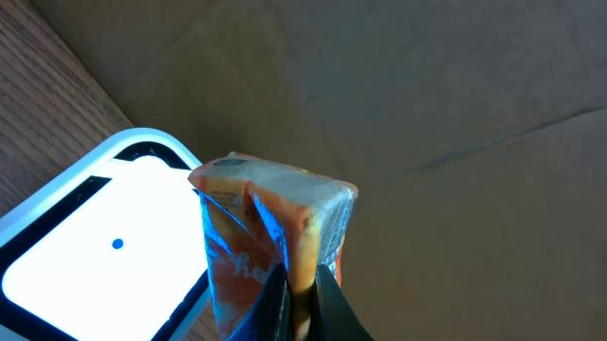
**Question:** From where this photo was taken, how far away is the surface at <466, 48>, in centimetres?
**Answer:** 14.4 centimetres

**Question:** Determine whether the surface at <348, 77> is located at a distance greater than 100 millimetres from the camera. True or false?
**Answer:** true

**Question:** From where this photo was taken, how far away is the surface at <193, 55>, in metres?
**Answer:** 0.197 metres

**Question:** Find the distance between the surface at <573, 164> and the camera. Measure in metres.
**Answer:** 0.153 metres

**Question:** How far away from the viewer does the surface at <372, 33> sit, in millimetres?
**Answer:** 155 millimetres

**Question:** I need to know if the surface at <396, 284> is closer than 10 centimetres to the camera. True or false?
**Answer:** false

